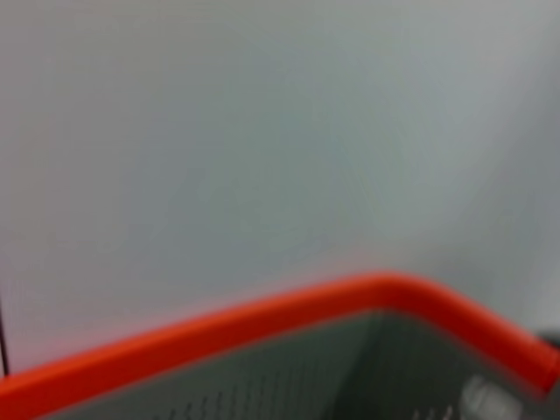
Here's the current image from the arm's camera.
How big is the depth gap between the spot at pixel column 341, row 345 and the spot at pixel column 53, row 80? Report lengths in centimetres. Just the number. 15.8
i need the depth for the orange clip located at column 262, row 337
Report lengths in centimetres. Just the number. 31.9
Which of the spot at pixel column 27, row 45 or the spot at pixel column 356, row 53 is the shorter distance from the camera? spot at pixel column 27, row 45
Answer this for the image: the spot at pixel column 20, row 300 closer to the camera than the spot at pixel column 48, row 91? No.
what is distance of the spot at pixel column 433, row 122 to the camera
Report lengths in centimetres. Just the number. 35.0
